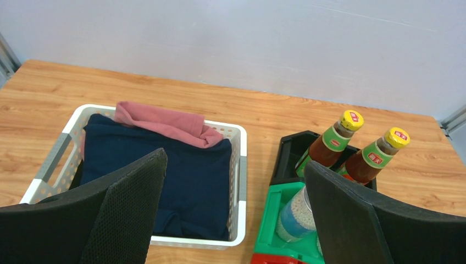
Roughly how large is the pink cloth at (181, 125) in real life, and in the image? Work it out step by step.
True size ~ 18.9 cm
Opposite edges: (116, 105), (223, 138)
Size in the image = sqrt((223 - 116)**2 + (138 - 105)**2) = 112 px
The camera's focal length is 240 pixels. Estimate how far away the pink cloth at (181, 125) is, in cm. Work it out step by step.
Depth = focal length * true size / size in the image = 240 * 18.9 / 112 = 40.5 cm
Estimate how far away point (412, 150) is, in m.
0.606
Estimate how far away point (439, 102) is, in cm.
65.8
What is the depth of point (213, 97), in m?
0.590
